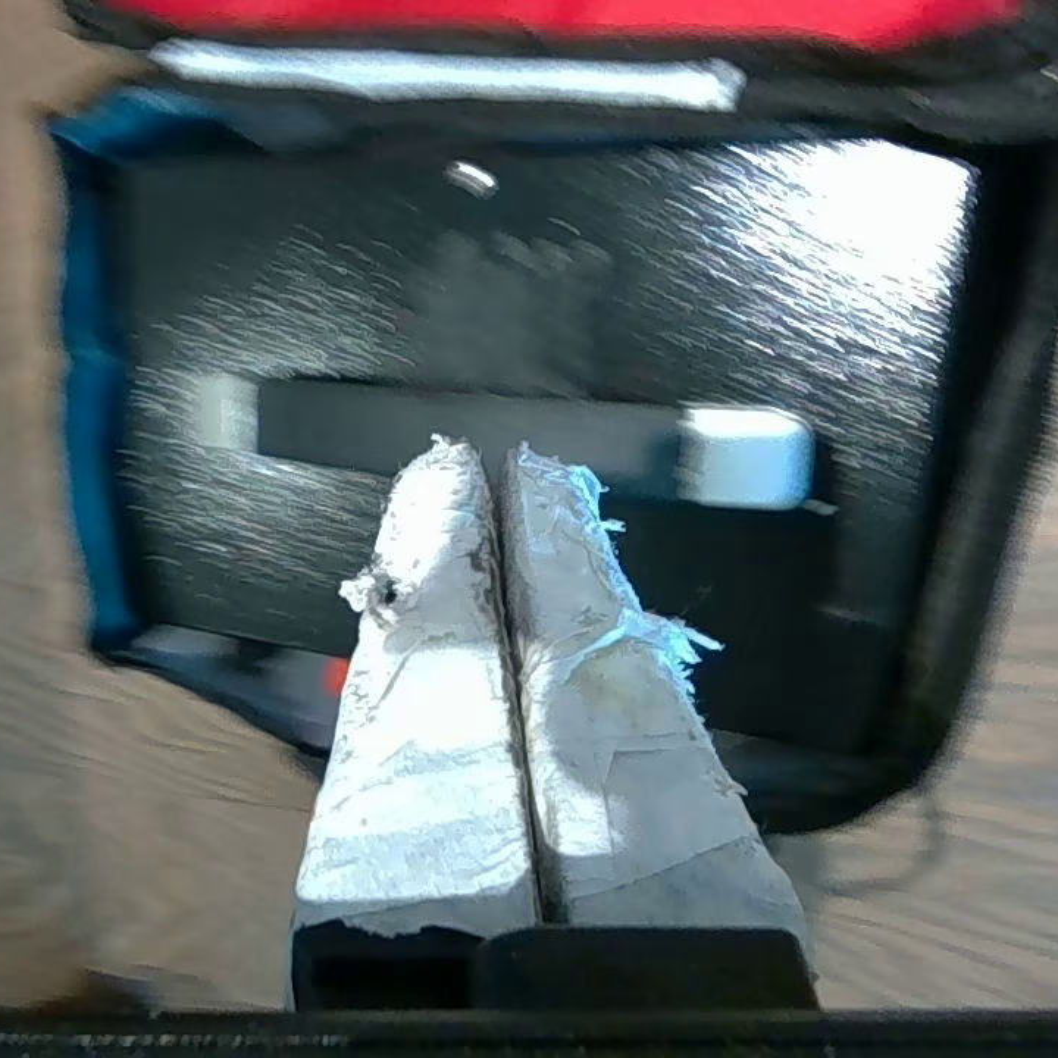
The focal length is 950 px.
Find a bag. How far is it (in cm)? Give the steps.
Position in the image: (532, 222)
Endpoints: (66, 415), (1057, 415)
Size in pixels = 1057 - 66 = 991 px
True size ≈ 30.4 cm
Distance from the camera = focal length * true size / size in pixels = 950 * 30.4 / 991 = 29.1 cm
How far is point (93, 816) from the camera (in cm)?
59.0
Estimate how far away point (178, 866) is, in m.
0.572
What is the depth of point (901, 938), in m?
0.418
